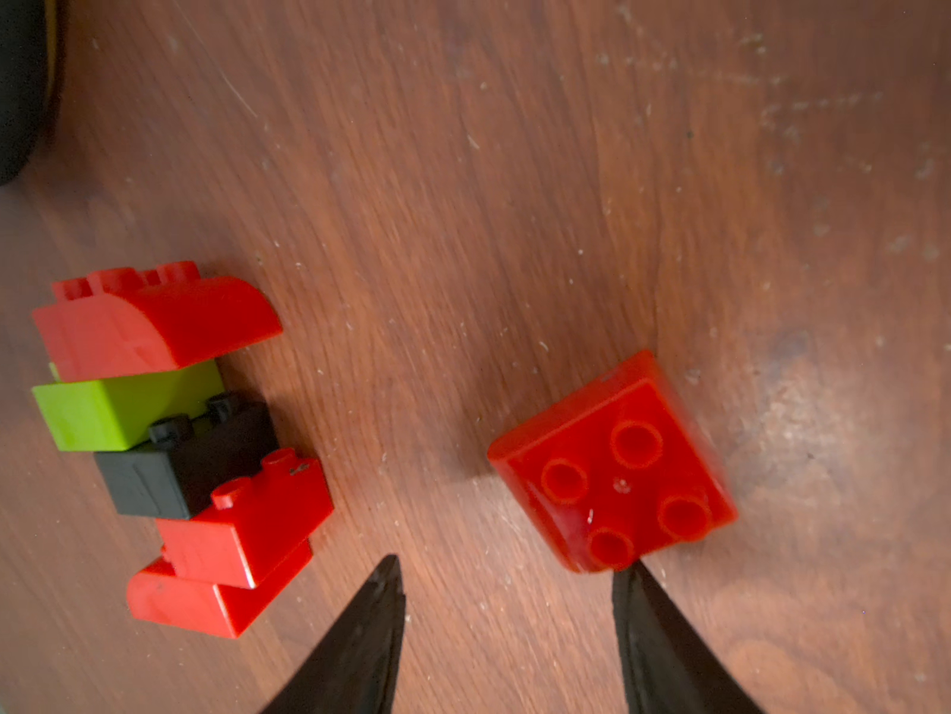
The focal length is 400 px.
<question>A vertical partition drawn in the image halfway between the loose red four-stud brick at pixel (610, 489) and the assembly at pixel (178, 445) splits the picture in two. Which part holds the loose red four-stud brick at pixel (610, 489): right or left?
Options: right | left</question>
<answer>right</answer>
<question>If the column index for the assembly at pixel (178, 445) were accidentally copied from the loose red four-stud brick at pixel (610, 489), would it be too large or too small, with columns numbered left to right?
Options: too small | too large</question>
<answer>too large</answer>
